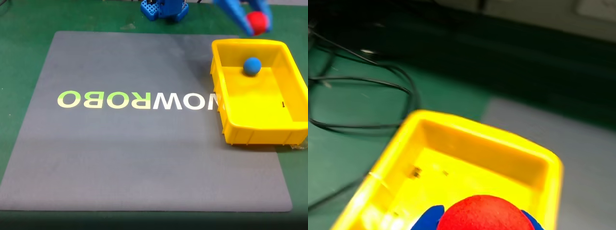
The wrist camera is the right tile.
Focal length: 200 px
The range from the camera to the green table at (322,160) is 0.238 m.
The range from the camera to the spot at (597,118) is 0.279 m.
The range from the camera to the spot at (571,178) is 0.227 m.
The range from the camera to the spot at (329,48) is 0.380 m.
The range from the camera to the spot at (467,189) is 0.214 m.
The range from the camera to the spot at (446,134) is 0.218 m.
